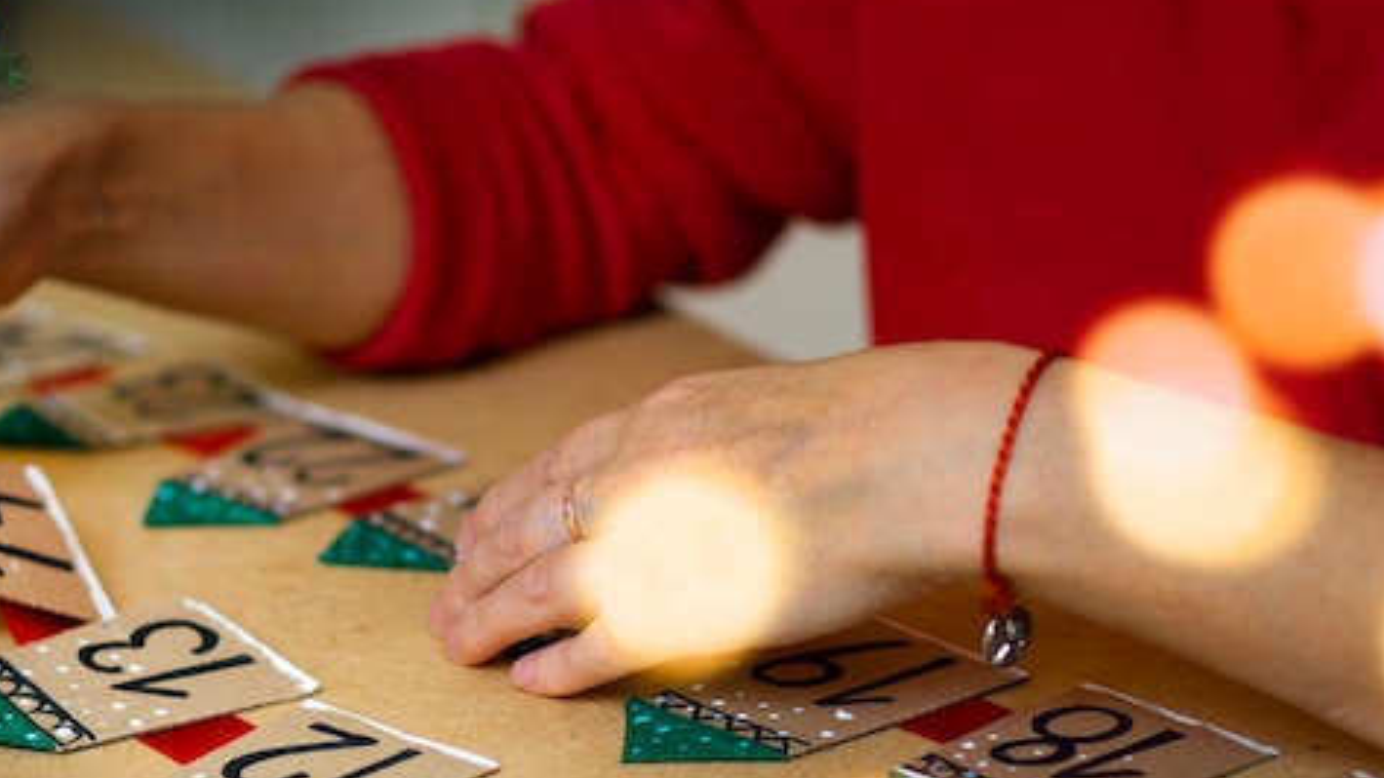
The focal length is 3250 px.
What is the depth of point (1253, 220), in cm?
81.1
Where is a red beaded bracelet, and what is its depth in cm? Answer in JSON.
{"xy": [996, 586], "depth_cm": 69.5}
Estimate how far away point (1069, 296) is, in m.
0.86
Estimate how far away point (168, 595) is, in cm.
75.9
